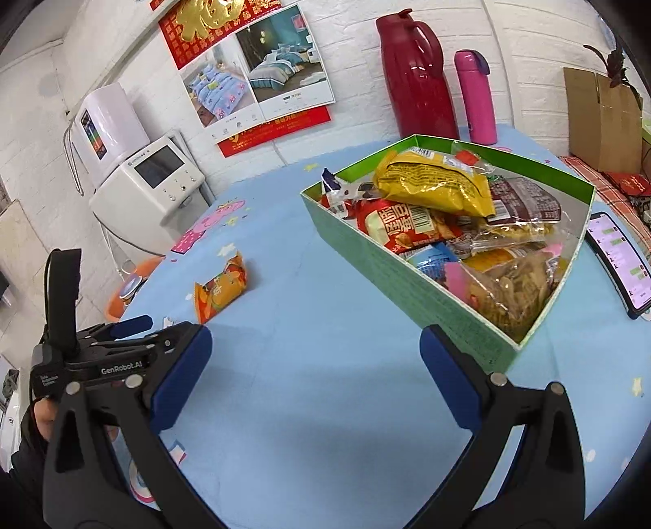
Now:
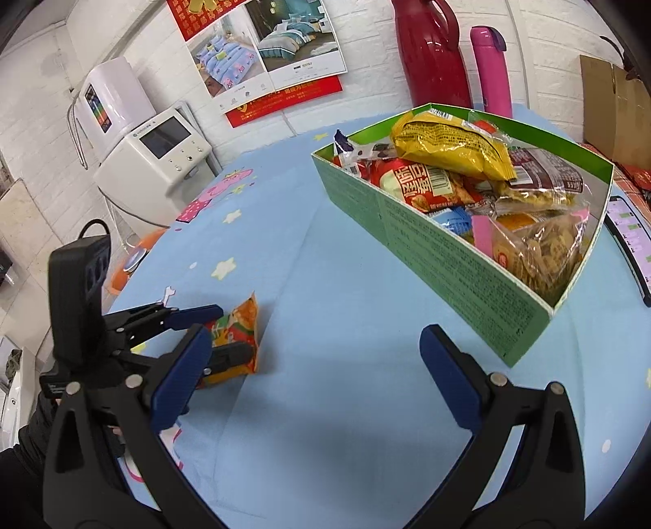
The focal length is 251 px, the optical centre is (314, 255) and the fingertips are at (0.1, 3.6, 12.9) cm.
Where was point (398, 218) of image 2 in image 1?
[380, 260]
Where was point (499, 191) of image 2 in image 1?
[478, 227]
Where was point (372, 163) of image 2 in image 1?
[358, 202]
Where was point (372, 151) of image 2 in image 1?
[357, 191]
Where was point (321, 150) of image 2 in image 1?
[310, 189]
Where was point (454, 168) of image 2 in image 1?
[435, 207]
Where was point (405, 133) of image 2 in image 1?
[388, 175]
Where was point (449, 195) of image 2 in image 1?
[431, 232]
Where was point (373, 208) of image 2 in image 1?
[358, 247]
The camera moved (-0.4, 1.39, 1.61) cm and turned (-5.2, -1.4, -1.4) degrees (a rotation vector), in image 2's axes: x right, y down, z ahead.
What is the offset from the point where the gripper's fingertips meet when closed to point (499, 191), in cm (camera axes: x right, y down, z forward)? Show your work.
Same point in image 1: (478, 227)
Lens distortion: too large to triangulate
Estimated depth ≈ 14.5 cm
Right of the camera ≈ 13.9 cm
Down from the camera ≈ -4.8 cm
Offset = (right, down, depth) - fingertips = (13.9, -4.8, 14.5) - (0.1, 3.6, 12.9) = (13.8, -8.4, 1.6) cm
Is that point where the fingertips would close? no
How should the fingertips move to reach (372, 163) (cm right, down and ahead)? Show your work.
Same point in image 1: (358, 202)
Lens distortion: too large to triangulate
Estimated depth ≈ 22.8 cm
Right of the camera ≈ 5.7 cm
Down from the camera ≈ -9.0 cm
Offset = (right, down, depth) - fingertips = (5.7, -9.0, 22.8) - (0.1, 3.6, 12.9) = (5.6, -12.6, 9.9) cm
Is that point where the fingertips would close? no
